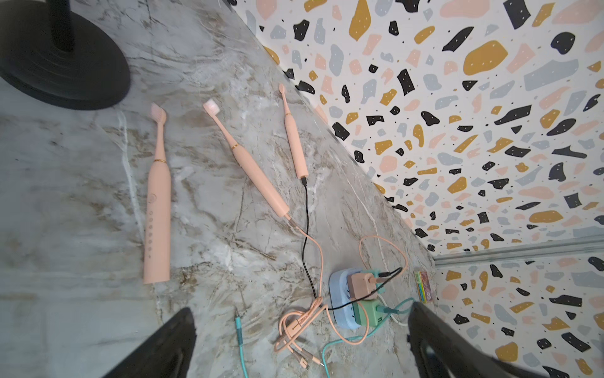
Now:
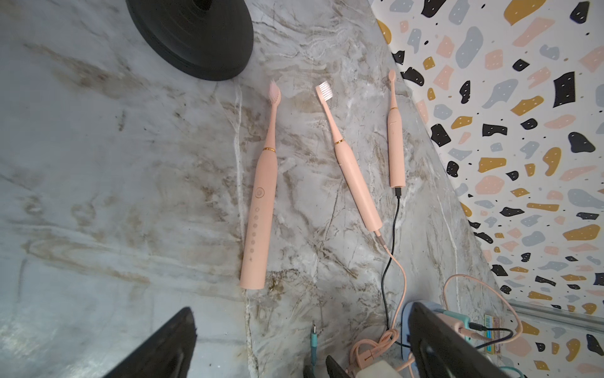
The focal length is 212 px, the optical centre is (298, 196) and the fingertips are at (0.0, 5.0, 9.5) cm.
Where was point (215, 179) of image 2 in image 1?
[105, 194]
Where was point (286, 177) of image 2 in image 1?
[185, 183]
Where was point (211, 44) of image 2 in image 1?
[81, 79]
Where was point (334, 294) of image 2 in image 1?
[254, 277]
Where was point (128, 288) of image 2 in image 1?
[12, 307]
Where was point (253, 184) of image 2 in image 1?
[147, 193]
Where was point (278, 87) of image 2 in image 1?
[163, 108]
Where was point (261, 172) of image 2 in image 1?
[152, 181]
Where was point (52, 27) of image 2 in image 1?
out of view
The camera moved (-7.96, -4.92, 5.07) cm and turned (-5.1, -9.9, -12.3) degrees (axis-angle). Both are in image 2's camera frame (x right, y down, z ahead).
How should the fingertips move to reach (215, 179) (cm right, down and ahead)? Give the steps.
Same point in image 1: (105, 194)
Lens distortion: small
Corrected for the turn = (105, 194) rotated by (5.1, 9.9, 12.3) degrees = (167, 144)
Disparity in x = 167 - 215 = -48 px
Pixels from centre = 167 - 298 = -131 px
Depth = (focal length * move right - pixels from centre * move ahead) / disparity = (212 * (-7.96) - (-131) * 5.07) / (-48) = (-1687.52 - (-664.17)) / (-48) = -1023.35 / (-48) = 21.3 cm
Right of the camera = (x - centre x) * depth / focal length = (215 - 298) * 21.3 / 212 = -8.3 cm
Down from the camera = (y - centre y) * depth / focal length = (179 - 196) * 21.3 / 212 = -1.7 cm
Offset = (right, down, depth) - fingertips = (-8.3, -1.7, 21.3) - (0.0, 5.0, 9.5) = (-8.3, -6.7, 11.8) cm
Would the fingertips close on that exact spot? no
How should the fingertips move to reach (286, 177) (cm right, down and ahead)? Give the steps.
Same point in image 1: (185, 183)
Lens distortion: small
Corrected for the turn = (185, 183) rotated by (5.1, 9.9, 12.3) degrees = (234, 147)
Disparity in x = 234 - 286 = -52 px
Pixels from centre = 234 - 298 = -64 px
Depth = (focal length * move right - pixels from centre * move ahead) / disparity = (212 * (-7.96) - (-64) * 5.07) / (-52) = (-1687.52 - (-324.48)) / (-52) = -1363.04 / (-52) = 26.2 cm
Right of the camera: about -1.5 cm
Down from the camera: about -2.2 cm
Offset = (right, down, depth) - fingertips = (-1.5, -2.2, 26.2) - (0.0, 5.0, 9.5) = (-1.5, -7.2, 16.7) cm
Would the fingertips close on that exact spot? no
